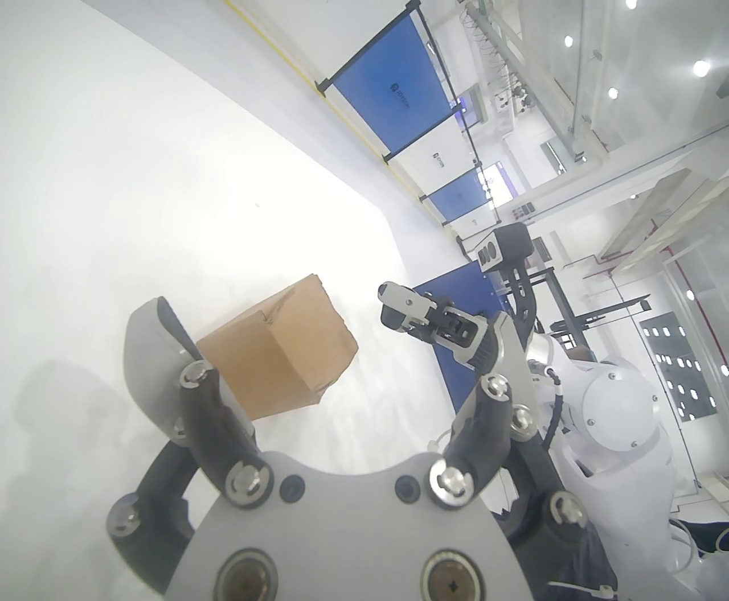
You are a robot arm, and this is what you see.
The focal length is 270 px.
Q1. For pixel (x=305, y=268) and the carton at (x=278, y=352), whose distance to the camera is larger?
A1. Pixel (x=305, y=268)

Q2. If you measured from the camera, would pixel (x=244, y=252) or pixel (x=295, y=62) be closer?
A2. Pixel (x=244, y=252)

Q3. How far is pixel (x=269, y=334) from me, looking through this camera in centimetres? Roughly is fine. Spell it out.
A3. Seventeen centimetres

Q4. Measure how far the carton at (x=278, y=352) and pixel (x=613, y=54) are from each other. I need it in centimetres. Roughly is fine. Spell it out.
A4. Six hundred twenty-five centimetres

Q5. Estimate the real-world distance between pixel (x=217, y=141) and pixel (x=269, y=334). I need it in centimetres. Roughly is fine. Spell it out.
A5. Twenty-nine centimetres

